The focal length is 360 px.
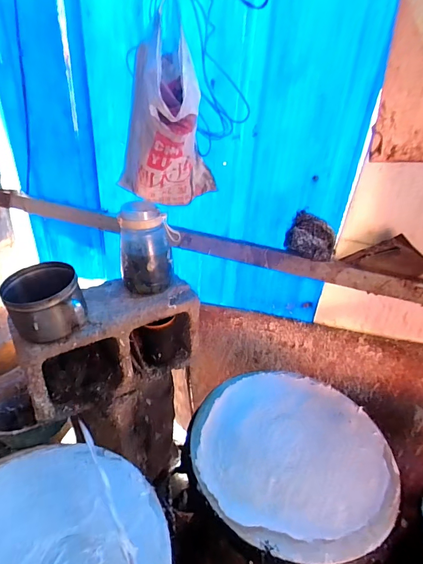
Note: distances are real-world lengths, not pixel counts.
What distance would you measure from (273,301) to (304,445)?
1.278 ft

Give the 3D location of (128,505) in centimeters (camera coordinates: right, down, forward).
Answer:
(-12.8, 34.6, 56.0)

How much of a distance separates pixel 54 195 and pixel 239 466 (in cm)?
84.5

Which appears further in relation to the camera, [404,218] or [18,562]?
[404,218]

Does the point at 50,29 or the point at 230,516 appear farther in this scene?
the point at 50,29

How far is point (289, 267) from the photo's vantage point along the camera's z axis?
33.12 inches

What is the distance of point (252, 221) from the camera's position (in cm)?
87.1

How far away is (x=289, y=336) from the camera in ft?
3.214

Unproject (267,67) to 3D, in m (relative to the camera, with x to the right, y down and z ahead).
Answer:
(0.107, -0.410, 0.691)

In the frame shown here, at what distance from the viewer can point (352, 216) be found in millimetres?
771

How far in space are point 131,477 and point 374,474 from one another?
426mm

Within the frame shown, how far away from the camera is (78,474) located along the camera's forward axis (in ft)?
1.923

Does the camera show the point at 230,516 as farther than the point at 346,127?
No

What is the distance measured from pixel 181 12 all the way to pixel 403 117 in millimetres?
441

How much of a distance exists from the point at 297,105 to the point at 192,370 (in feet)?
2.805

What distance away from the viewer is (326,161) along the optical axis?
747mm

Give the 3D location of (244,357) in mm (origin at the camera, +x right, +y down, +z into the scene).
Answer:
(98, 226, 1088)

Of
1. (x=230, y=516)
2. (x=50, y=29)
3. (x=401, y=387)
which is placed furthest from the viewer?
(x=401, y=387)

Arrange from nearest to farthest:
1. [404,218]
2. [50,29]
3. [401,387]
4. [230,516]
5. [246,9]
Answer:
[230,516], [246,9], [404,218], [50,29], [401,387]

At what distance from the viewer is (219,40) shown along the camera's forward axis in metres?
0.697

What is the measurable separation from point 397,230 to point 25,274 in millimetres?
746

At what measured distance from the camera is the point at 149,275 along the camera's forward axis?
30.54 inches

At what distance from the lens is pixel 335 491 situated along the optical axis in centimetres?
61.2
